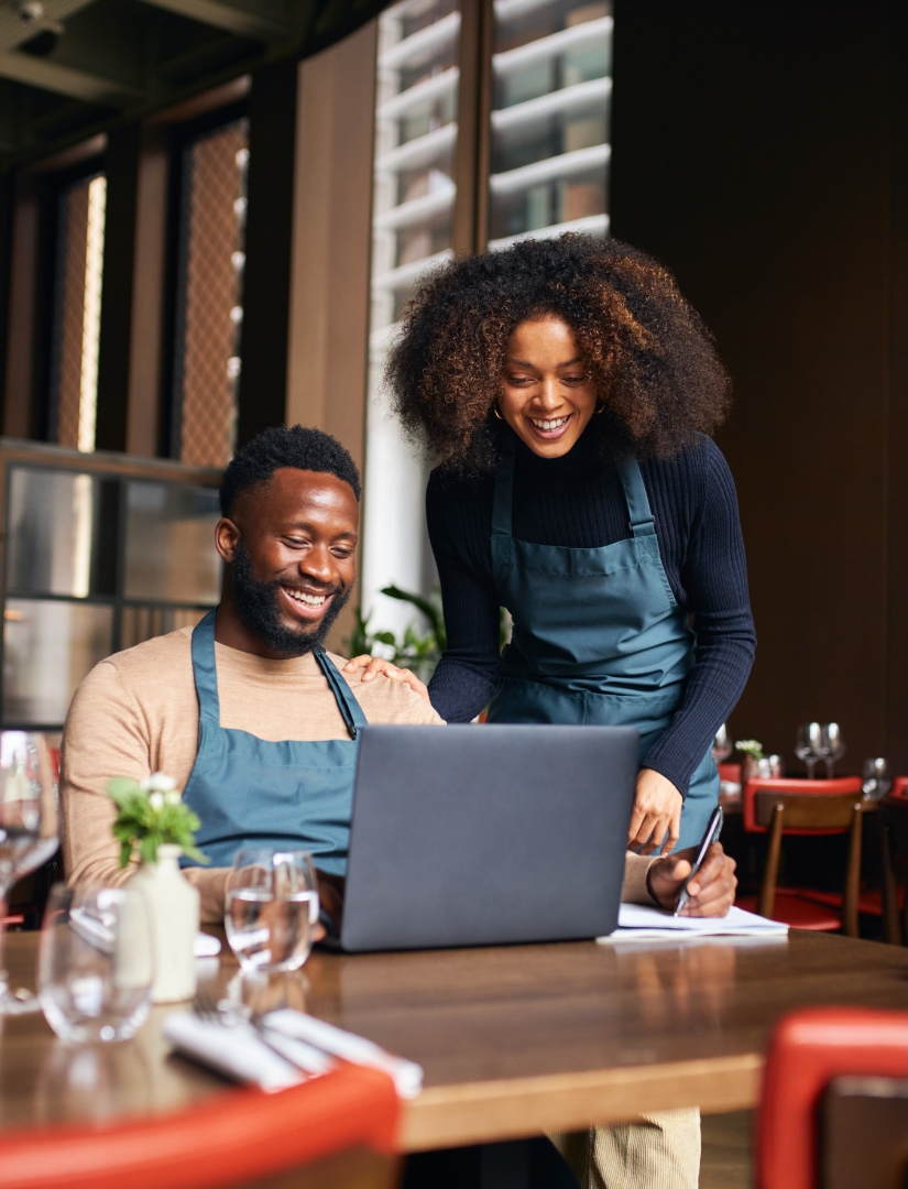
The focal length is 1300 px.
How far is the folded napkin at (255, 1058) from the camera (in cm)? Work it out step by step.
Opposite edges: (164, 1020), (308, 1075)
Real span ≈ 10.6 cm
Span in pixels = √((308 - 164)² + (1075 - 1020)²) = 154 px
Distance from the camera = focal length · real span / span in pixels = 1300 · 10.6 / 154 = 89.5 cm
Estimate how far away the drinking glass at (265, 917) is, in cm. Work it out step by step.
Opposite edges: (271, 847), (271, 971)
Real span ≈ 11.2 cm
Span in pixels = 971 - 847 = 124 px
Distance from the camera = focal length · real span / span in pixels = 1300 · 11.2 / 124 = 117.4 cm
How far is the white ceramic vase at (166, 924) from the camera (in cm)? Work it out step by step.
Opposite edges: (158, 847), (193, 994)
Real span ≈ 13.1 cm
Span in pixels = √((193 - 158)² + (994 - 847)²) = 151 px
Distance from the camera = focal length · real span / span in pixels = 1300 · 13.1 / 151 = 112.8 cm
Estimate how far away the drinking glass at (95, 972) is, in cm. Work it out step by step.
Opposite edges: (95, 884), (95, 1041)
Real span ≈ 11.4 cm
Span in pixels = 1041 - 884 = 157 px
Distance from the camera = focal length · real span / span in pixels = 1300 · 11.4 / 157 = 94.4 cm
